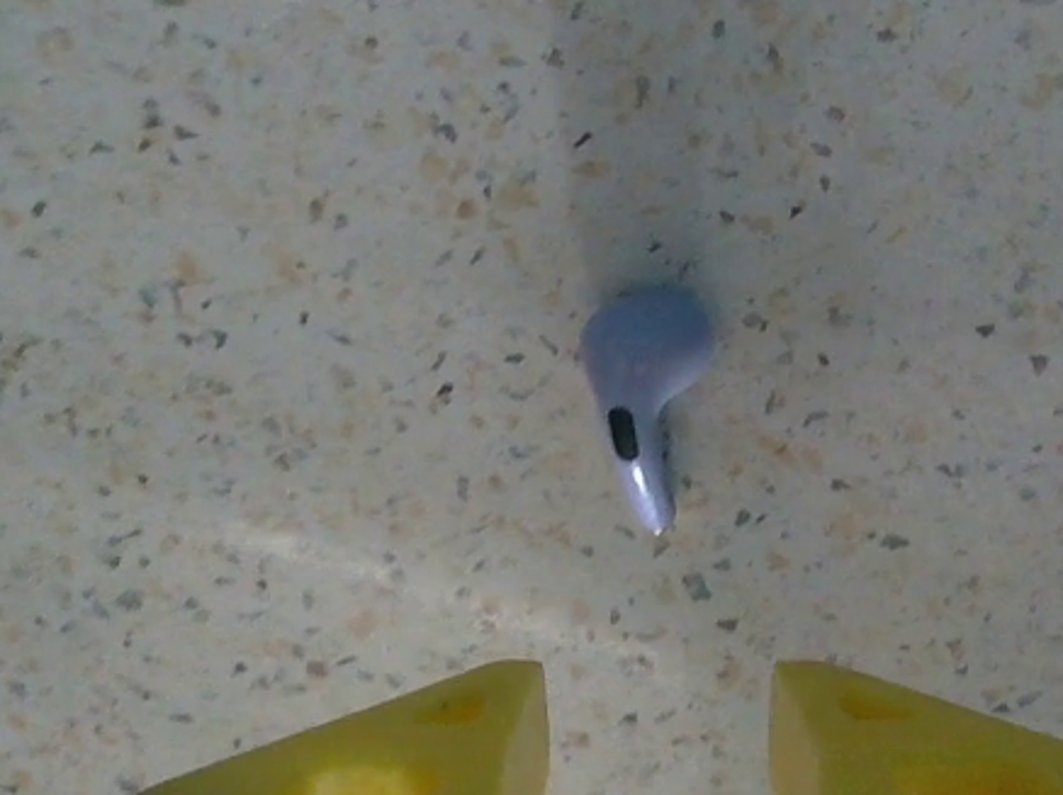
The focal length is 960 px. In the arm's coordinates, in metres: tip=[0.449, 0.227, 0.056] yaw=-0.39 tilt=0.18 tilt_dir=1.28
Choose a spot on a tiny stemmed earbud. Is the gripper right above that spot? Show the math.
Tiny stemmed earbud: at (648, 344)
Going straight down, the gripper lands at: (660, 530)
Offset right in the image ≈ -0.001 m
Offset up in the image ≈ 0.029 m
Image right, in the arm's axes = (cos(yaw), sin(yaw)) = (cos(-0.39), sin(-0.39)) = (0.925, -0.380)
Image up, in the arm's axes = (-sin(yaw), cos(yaw)) = (0.380, 0.925)
Move = offset right × image right + offset up × image up = -0.001 × (0.925, -0.380) + 0.029 × (0.380, 0.925) = (0.010, 0.027) m
Goal = tip + move = (0.449, 0.227) + (0.010, 0.027) = (0.459, 0.254) m
Length of the move = √(0.010² + 0.027²) = 0.029 m
Lined up (within 0.02 m)? 0.029 ≥ 0.02, so no
